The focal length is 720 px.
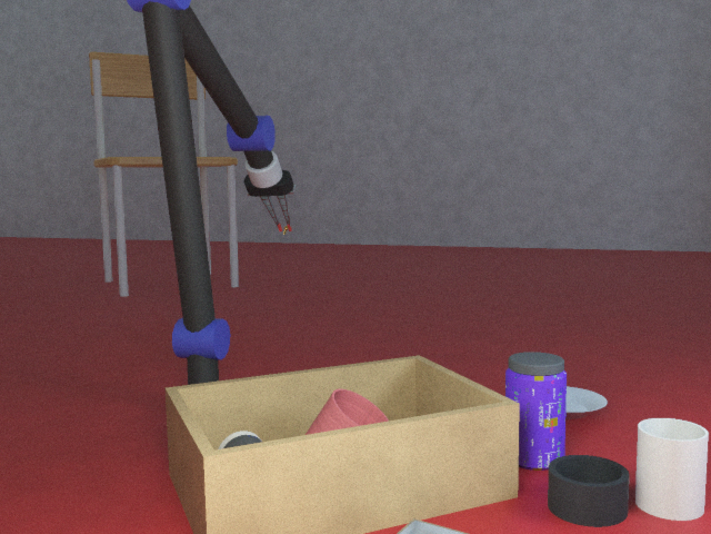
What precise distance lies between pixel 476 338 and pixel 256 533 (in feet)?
3.473

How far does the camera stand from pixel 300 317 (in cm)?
202.0

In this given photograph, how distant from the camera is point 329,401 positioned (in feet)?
3.048

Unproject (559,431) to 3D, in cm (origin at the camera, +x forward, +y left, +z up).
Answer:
(95.4, -27.4, -22.0)

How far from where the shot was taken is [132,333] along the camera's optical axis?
185.5 cm

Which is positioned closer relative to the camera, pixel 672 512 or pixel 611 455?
pixel 672 512

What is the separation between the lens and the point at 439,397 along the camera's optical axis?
3.361ft

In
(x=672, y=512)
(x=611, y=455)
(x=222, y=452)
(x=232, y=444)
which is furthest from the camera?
(x=611, y=455)

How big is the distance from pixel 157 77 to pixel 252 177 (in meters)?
0.406

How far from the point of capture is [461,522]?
82.2 cm

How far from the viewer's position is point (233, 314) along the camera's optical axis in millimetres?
2084

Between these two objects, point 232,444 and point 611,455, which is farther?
point 611,455

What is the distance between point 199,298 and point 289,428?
288 mm

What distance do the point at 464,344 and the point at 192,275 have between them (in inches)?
29.35

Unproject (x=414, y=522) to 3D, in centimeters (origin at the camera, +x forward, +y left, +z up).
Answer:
(80.5, -6.7, -28.7)

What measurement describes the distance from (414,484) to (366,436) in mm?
90

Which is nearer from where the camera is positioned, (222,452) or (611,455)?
(222,452)

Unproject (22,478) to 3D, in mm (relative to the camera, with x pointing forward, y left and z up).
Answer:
(971, 443, -282)

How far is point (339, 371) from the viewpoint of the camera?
3.409 feet

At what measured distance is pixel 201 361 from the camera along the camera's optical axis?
3.947 ft

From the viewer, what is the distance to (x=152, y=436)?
111.7cm

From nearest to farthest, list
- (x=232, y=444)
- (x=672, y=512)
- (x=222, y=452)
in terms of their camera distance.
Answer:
(x=222, y=452), (x=672, y=512), (x=232, y=444)

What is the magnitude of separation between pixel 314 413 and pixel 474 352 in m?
0.655
